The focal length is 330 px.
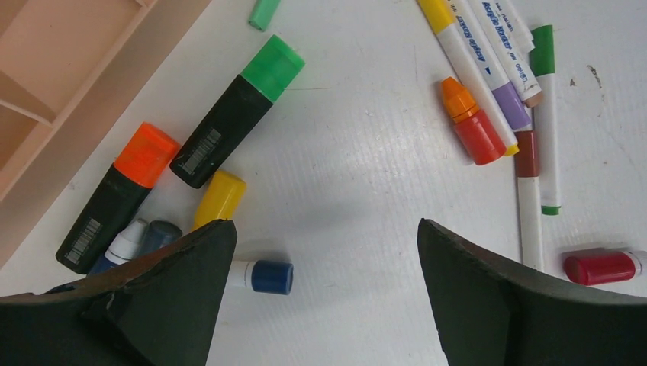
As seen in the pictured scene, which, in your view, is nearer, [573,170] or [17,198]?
[17,198]

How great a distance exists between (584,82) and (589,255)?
115 mm

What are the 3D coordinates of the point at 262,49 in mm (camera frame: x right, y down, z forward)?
(-38, -80, 192)

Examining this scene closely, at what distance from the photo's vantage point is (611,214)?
222 millimetres

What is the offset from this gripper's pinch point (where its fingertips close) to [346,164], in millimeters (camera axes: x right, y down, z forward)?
(13, -32, 63)

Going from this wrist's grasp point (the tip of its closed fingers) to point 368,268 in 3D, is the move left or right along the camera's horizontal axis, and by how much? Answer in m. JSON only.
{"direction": "right", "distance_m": 0.028}

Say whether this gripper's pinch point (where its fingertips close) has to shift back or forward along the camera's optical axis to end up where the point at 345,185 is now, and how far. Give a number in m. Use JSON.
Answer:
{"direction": "forward", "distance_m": 0.064}

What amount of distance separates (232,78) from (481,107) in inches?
6.15

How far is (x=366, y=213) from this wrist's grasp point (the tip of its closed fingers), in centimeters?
7.1

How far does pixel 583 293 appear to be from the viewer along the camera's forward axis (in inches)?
2.64

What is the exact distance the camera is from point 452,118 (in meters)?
0.206

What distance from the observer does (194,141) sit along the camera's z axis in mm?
195

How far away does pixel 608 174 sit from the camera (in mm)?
220

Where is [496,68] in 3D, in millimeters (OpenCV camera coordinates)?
(103, -73, 202)

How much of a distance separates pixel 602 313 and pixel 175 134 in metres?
0.215

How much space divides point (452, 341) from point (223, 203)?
14.4 centimetres

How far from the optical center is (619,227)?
224 millimetres

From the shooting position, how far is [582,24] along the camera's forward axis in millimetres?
210

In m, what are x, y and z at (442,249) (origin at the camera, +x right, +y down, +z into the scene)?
(0.040, 0.022, 0.116)

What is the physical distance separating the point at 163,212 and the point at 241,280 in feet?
0.218

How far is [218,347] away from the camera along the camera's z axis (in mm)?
221

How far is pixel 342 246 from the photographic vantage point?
21.7 cm

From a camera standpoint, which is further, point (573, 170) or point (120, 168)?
point (573, 170)

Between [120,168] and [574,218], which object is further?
[574,218]

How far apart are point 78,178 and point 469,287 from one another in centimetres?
23.2
